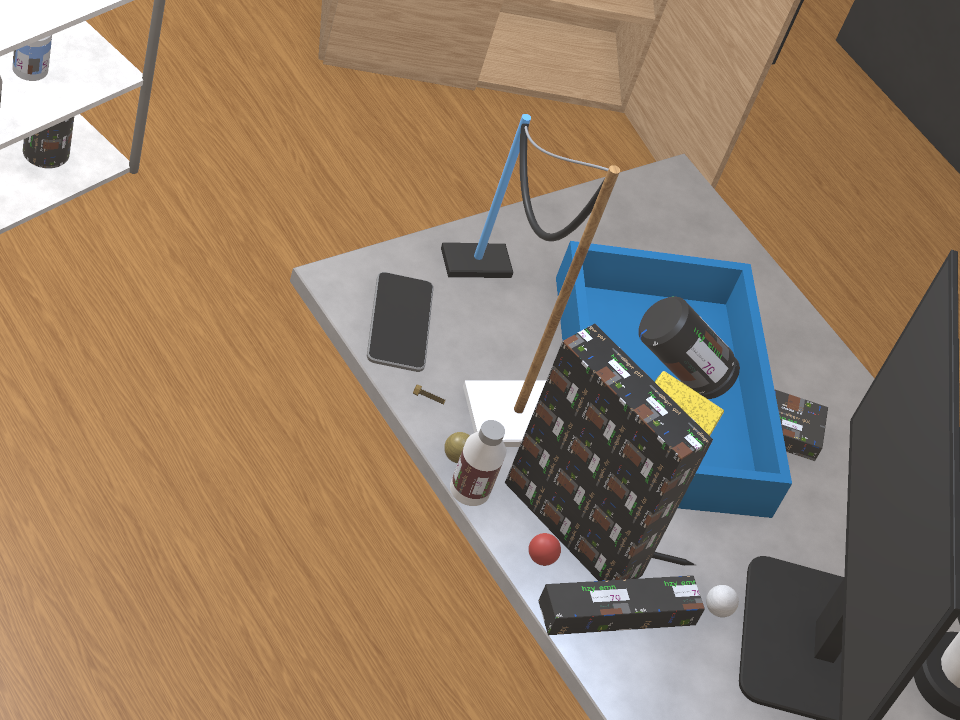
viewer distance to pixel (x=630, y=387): 236 centimetres.
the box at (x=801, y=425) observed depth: 273 centimetres.
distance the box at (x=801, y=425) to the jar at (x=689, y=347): 20 centimetres.
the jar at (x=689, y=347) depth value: 266 centimetres.
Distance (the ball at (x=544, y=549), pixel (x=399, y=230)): 136 centimetres.
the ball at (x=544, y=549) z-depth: 249 centimetres.
